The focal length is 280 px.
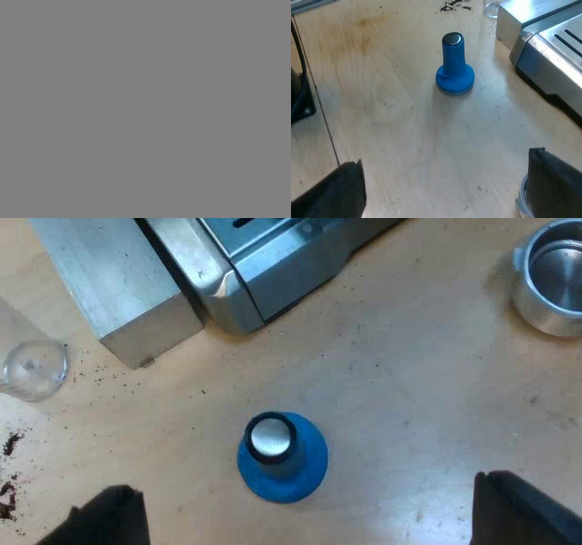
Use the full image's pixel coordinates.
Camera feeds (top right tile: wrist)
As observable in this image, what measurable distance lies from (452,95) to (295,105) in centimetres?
19.6

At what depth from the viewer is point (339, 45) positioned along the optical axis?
0.43 metres

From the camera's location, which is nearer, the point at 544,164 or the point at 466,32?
the point at 544,164

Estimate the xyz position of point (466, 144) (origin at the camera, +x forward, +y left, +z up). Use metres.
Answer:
(0.312, -0.029, -0.034)

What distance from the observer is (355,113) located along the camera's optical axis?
0.35m

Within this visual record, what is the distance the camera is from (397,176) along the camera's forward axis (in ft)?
0.97

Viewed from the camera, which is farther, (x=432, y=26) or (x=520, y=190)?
(x=432, y=26)

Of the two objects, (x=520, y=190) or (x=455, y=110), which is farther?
(x=455, y=110)

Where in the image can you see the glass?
(490,8)

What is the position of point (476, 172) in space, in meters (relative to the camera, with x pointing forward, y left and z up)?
(0.291, -0.037, -0.062)

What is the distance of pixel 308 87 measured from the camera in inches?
14.82

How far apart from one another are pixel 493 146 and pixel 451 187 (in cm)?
6.6

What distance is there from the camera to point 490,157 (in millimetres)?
300

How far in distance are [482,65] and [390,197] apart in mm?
213

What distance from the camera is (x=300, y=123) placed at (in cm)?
34.6

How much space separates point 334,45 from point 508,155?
0.31 m

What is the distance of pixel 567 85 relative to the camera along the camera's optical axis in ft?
0.97

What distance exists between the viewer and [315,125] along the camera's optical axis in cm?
34.3
